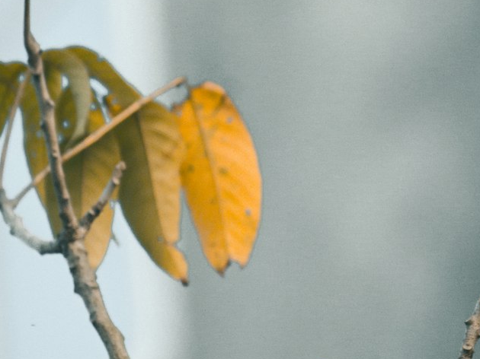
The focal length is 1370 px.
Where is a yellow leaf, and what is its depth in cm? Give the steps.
Pixel: (219, 176)
Edge pixels: (205, 83), (232, 261)
Size in pixels = sqrt((232 - 205)^2 + (261 - 83)^2) = 180 px
Physical size: about 8.7 cm
Distance = focal length * physical size / size in pixels = 1370 * 8.7 / 180 = 66.2 cm
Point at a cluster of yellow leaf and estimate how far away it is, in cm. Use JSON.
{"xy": [136, 139], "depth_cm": 65.3}
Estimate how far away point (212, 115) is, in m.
0.67
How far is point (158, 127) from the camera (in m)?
0.65
